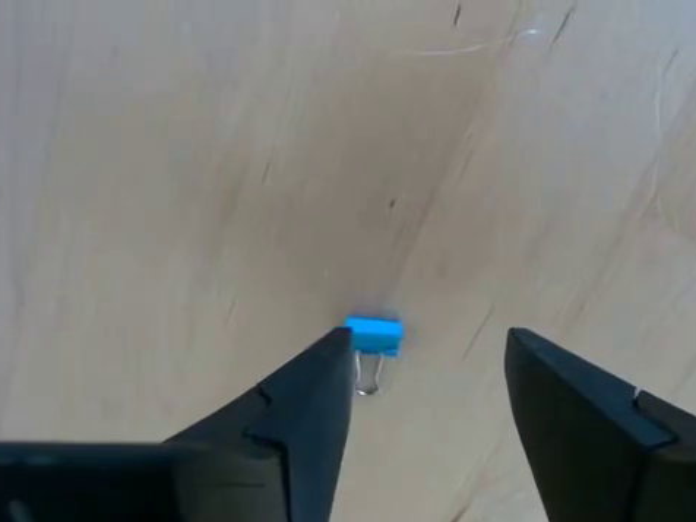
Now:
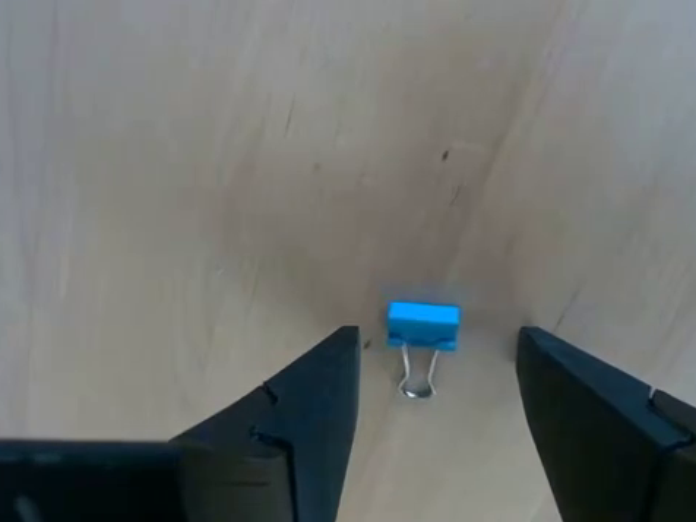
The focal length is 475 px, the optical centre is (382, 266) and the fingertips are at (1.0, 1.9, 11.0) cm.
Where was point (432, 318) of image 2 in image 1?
[379, 330]
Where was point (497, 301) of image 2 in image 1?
[431, 314]
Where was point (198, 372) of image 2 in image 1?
[176, 378]
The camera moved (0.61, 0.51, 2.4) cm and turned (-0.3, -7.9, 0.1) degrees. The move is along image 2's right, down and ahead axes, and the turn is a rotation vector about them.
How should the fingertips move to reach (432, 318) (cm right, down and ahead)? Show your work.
Same point in image 1: (379, 330)
Lens distortion: small, but there's too little parallax to triangulate reliably
Estimated depth ~ 10.6 cm
Right of the camera = (x - centre x) * depth / focal length = (432 - 382) * 10.6 / 475 = 1.1 cm
Down from the camera = (y - centre y) * depth / focal length = (318 - 266) * 10.6 / 475 = 1.2 cm
Offset = (right, down, depth) - fingertips = (1.1, 1.2, 10.6) - (1.0, 1.9, 11.0) = (0.1, -0.7, -0.4) cm
Between the fingers? yes
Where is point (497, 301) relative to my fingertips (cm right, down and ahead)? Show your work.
Same point in image 1: (431, 314)
Lens distortion: small, but there's too little parallax to triangulate reliably
Estimated depth ~ 10.5 cm
Right of the camera = (x - centre x) * depth / focal length = (497 - 382) * 10.5 / 475 = 2.5 cm
Down from the camera = (y - centre y) * depth / focal length = (301 - 266) * 10.5 / 475 = 0.8 cm
Offset = (right, down, depth) - fingertips = (2.5, 0.8, 10.5) - (1.0, 1.9, 11.0) = (1.5, -1.1, -0.5) cm
Between the fingers? maybe
